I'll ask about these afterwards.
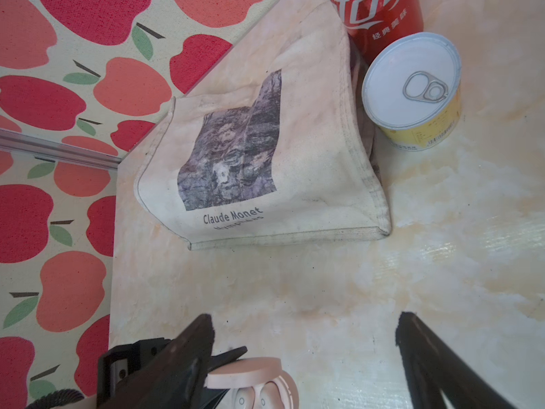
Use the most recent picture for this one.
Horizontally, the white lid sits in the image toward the right.
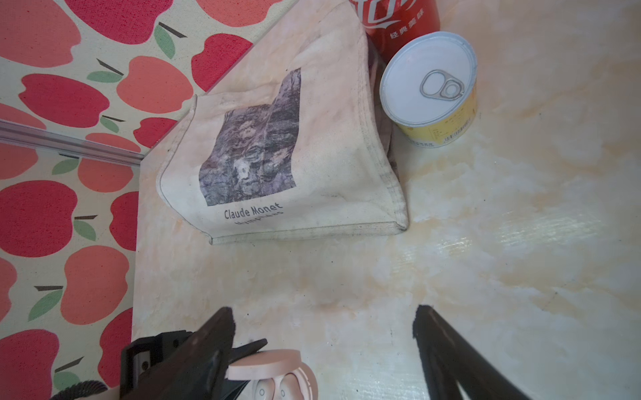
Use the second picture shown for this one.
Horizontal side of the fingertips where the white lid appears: right
